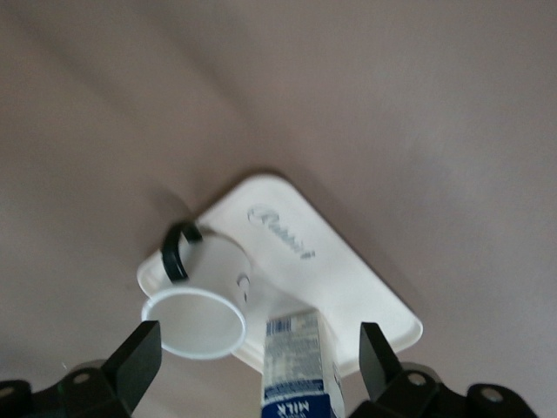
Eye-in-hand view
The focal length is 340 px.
At what distance from the camera does the milk at (296, 370) appear in meters? Answer in a sentence.
In this image, the depth of the milk at (296, 370) is roughly 0.338 m.

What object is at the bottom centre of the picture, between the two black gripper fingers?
It is a carton with printed text and a blue band.

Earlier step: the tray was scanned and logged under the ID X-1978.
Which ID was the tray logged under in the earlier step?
X-1978

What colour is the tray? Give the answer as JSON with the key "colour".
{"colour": "white"}

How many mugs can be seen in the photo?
One mug

